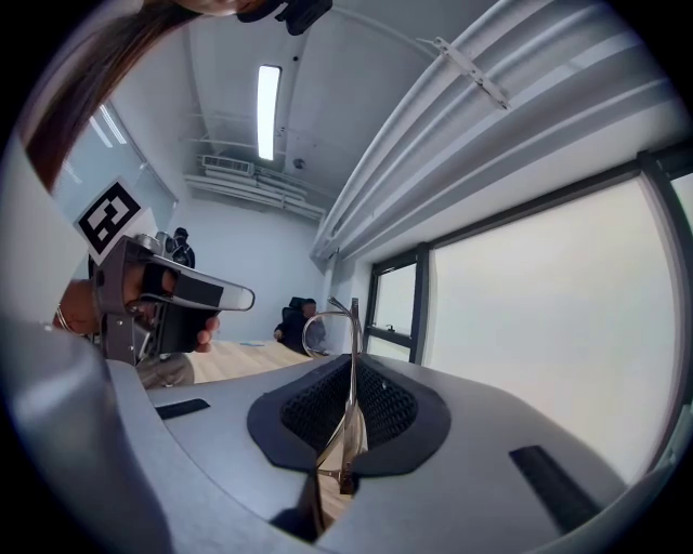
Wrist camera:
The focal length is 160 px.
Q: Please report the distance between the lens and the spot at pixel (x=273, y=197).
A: Around 2506 millimetres.
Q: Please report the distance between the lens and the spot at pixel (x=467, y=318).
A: Around 948 millimetres.
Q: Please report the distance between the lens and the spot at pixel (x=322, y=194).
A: Around 2857 millimetres.
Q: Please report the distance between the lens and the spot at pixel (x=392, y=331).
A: Around 1628 millimetres.
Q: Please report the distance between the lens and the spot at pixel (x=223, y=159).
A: Around 1851 millimetres.
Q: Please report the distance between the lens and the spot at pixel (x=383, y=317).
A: Around 1864 millimetres.
